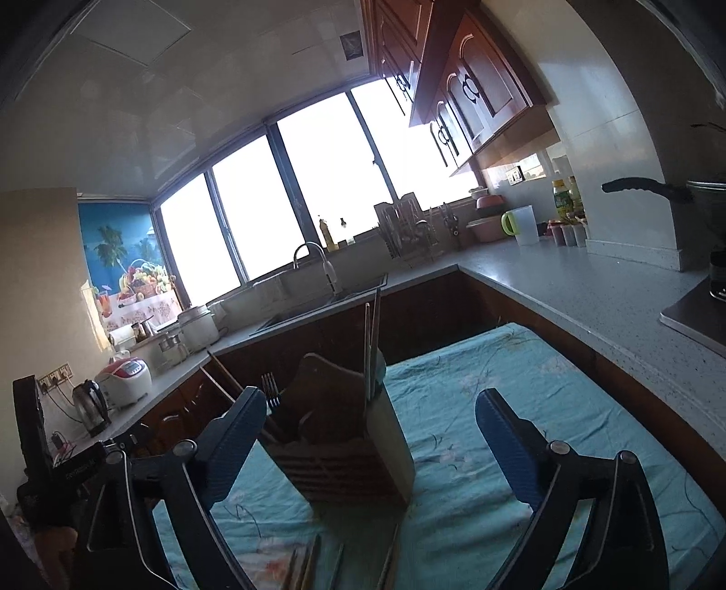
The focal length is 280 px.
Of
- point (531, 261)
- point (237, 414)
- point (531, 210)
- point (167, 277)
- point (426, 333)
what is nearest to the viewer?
point (237, 414)

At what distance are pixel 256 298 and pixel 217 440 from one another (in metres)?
1.974

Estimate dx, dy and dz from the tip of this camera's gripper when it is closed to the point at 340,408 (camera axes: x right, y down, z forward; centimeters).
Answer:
(-3.2, 6.7, 15.5)

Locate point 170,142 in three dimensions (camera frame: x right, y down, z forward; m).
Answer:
(-1.428, -1.219, 1.349)

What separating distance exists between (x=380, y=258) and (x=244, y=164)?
1.371 meters

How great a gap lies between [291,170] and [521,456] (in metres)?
2.169

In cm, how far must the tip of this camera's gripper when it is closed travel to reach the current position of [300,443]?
17.9

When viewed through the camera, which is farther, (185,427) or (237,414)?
(185,427)

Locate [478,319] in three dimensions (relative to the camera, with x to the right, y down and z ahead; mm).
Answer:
(465, 33, 1129)

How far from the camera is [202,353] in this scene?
1.546 meters

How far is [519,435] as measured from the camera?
2.88 inches

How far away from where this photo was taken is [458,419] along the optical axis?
1.201 ft

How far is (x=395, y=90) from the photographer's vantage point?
139.6cm

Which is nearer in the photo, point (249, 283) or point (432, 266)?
point (432, 266)

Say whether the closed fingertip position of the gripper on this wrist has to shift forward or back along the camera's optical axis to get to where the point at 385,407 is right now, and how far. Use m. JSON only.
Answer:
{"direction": "forward", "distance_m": 0.140}

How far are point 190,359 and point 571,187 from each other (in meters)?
2.188

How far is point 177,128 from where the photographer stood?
1.248 metres

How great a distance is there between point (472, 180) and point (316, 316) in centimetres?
143.1

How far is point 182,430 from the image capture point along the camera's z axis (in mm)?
1019

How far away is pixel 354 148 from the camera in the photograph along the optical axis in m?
1.777

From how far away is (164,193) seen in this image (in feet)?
6.179

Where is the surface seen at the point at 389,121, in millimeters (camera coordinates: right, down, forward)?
(149, -1390, 1705)

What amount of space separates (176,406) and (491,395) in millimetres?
1412

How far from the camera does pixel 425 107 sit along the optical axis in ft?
4.189

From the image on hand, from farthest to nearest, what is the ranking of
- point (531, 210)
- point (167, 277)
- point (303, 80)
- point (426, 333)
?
point (167, 277), point (303, 80), point (426, 333), point (531, 210)

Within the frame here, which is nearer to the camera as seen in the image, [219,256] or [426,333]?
[426,333]

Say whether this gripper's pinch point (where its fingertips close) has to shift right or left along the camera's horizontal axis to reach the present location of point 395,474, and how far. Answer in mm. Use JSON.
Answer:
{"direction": "right", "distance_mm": 26}
